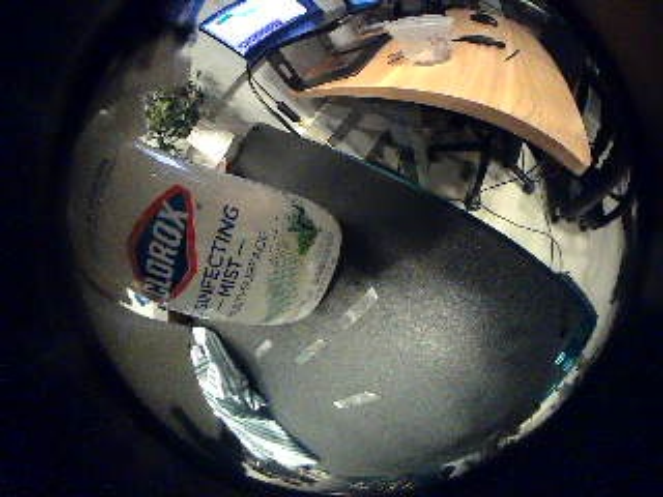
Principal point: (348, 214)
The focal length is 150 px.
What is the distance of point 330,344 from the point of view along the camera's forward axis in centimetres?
10.8

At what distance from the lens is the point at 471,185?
755 mm

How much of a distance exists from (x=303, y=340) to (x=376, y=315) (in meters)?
0.083

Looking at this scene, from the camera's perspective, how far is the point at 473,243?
0.090 metres

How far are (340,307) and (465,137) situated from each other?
111.6 cm

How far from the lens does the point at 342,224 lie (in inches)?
5.68

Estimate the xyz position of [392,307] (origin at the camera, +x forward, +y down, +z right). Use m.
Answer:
(0.100, 0.072, 0.030)

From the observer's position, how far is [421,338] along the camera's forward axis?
0.271ft

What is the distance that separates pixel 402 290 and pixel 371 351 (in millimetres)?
56

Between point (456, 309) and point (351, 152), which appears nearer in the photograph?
point (456, 309)

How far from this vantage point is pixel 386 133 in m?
1.010

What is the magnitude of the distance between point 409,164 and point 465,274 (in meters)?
0.540

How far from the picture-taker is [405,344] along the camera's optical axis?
0.085 metres

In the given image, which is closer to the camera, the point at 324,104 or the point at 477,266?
the point at 477,266

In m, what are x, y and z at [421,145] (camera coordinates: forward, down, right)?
(0.465, -0.212, 0.233)

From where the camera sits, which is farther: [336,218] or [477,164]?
[477,164]

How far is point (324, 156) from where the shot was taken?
0.629 feet

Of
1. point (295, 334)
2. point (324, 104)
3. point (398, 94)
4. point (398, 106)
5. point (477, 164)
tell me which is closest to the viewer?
point (295, 334)

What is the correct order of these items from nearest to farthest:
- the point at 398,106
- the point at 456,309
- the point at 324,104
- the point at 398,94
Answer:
1. the point at 456,309
2. the point at 398,94
3. the point at 398,106
4. the point at 324,104

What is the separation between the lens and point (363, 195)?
0.145 metres

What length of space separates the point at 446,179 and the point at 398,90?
821 mm

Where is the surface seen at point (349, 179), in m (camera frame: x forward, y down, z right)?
(0.160, -0.032, -0.002)

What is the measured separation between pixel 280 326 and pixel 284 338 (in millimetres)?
15
